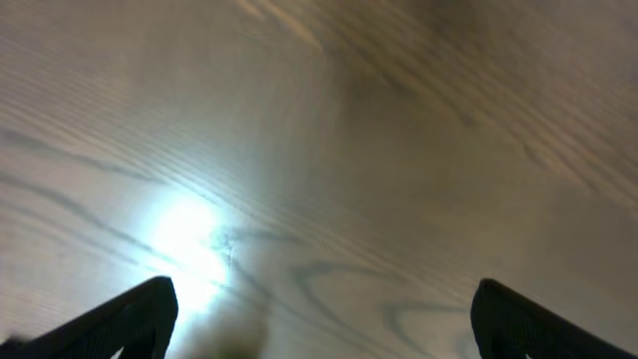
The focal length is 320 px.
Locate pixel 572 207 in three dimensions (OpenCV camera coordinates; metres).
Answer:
(0.287, 0.032, 0.367)

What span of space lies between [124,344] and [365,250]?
29.2 centimetres

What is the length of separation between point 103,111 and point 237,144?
12.6cm

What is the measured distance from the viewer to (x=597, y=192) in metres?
0.367

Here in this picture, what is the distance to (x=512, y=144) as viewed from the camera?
347 mm

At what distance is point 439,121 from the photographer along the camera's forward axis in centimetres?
33.4

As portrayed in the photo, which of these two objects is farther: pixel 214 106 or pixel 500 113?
pixel 500 113

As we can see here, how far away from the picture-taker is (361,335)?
0.362 meters

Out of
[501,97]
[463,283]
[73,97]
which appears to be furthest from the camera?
[463,283]

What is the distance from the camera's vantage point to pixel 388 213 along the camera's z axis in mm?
343

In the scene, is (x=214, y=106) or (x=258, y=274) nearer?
(x=214, y=106)

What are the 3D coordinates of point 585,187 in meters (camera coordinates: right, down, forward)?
(0.301, 0.009, 0.365)

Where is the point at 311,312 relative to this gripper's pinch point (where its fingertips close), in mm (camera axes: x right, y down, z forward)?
(-10, 110, 256)

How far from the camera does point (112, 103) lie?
0.975 feet

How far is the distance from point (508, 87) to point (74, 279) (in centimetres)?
48.4

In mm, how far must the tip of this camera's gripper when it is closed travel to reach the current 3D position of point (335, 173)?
239

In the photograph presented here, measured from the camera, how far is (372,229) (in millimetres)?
344

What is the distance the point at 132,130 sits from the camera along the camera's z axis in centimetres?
30.3

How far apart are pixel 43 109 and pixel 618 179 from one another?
60.2cm

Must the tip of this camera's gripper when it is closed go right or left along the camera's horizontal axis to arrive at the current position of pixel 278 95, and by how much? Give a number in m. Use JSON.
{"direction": "left", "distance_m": 0.041}

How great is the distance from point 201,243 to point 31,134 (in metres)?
0.183

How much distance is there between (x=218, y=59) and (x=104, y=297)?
0.866 feet

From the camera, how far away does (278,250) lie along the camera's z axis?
1.104ft

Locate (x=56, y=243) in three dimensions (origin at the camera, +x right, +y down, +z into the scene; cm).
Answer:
(-25.8, 6.2, 31.1)

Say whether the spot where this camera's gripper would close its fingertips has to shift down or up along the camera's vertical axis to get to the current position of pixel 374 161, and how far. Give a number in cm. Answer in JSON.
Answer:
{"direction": "up", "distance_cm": 5.4}

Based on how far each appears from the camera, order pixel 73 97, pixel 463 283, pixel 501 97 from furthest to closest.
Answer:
pixel 463 283
pixel 501 97
pixel 73 97
